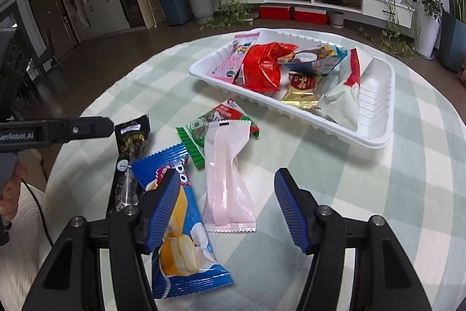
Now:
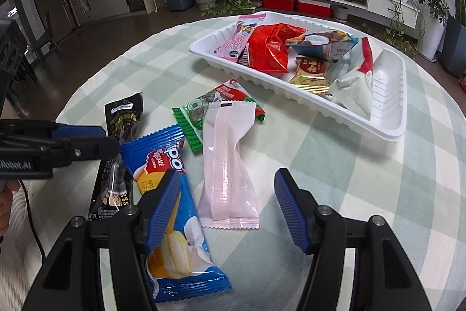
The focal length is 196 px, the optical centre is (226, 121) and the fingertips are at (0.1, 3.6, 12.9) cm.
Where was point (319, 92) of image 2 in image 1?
[309, 107]
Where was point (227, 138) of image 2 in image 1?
[226, 154]
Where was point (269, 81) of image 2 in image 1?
[262, 100]
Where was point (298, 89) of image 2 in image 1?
[289, 107]
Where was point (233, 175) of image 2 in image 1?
[232, 186]
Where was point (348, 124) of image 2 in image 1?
[337, 135]
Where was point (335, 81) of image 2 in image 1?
[323, 96]
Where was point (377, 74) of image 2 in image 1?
[367, 83]
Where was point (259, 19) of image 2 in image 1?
[253, 38]
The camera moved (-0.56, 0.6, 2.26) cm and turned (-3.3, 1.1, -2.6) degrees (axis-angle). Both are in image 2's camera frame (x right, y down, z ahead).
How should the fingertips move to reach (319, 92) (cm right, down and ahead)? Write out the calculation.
Same point in image 1: (309, 107)
Lens distortion: too large to triangulate
Depth by eye ~ 17.8 cm
Right of the camera ~ 9.2 cm
Down from the camera ~ -2.9 cm
Offset = (right, down, depth) - fingertips = (9.2, -2.9, 17.8) - (0.1, 3.6, 12.9) = (9.1, -6.5, 4.9) cm
Would the fingertips close on that exact spot? no
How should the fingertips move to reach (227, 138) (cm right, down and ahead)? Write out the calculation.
Same point in image 1: (226, 154)
Lens distortion: small
Corrected for the turn = (226, 154) rotated by (3.3, -1.1, 2.6) degrees = (221, 142)
Parallax in x = 221 - 227 = -6 px, too small to triangulate
Depth by eye ~ 15.1 cm
Right of the camera = (x - centre x) * depth / focal length = (227 - 226) * 15.1 / 196 = 0.1 cm
Down from the camera = (y - centre y) * depth / focal length = (138 - 121) * 15.1 / 196 = 1.3 cm
Offset = (right, down, depth) - fingertips = (0.1, 1.3, 15.1) - (0.1, 3.6, 12.9) = (0.0, -2.3, 2.2) cm
Would the fingertips close on that exact spot? no
